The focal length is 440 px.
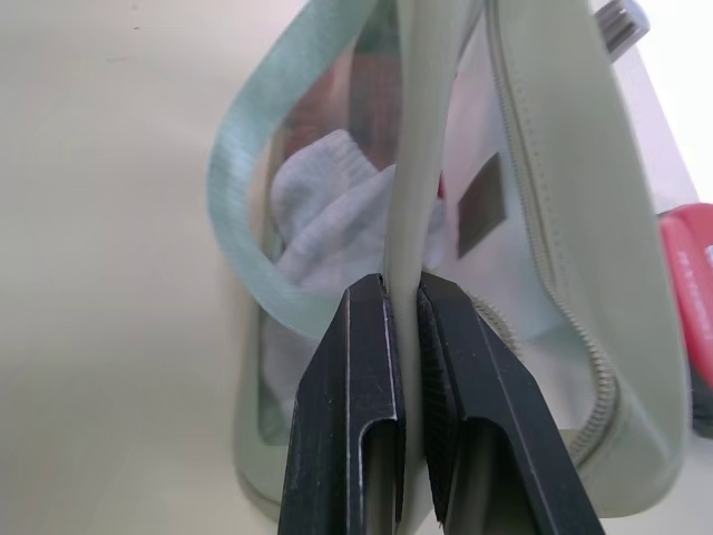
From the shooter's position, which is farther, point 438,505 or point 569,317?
point 569,317

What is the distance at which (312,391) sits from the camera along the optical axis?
63 millimetres

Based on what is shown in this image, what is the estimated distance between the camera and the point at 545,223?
0.106 meters

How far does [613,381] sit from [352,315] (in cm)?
5.7

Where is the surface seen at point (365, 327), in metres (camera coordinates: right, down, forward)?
(0.002, 0.009, 0.069)

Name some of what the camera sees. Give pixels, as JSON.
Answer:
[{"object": "mint strap", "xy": [240, 180]}]

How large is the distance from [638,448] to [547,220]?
52mm

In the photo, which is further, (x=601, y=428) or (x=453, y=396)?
(x=601, y=428)

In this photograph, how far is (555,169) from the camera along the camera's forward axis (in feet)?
0.362

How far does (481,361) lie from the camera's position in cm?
6.4

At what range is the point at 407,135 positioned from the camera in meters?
0.085

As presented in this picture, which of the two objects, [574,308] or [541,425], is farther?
[574,308]

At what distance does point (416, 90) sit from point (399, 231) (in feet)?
0.094

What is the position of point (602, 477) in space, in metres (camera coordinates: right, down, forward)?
(0.049, 0.041, 0.084)

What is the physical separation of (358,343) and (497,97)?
0.084 m

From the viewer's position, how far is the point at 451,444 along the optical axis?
0.060 metres

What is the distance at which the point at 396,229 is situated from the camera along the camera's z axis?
0.082 m

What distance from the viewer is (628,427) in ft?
0.280
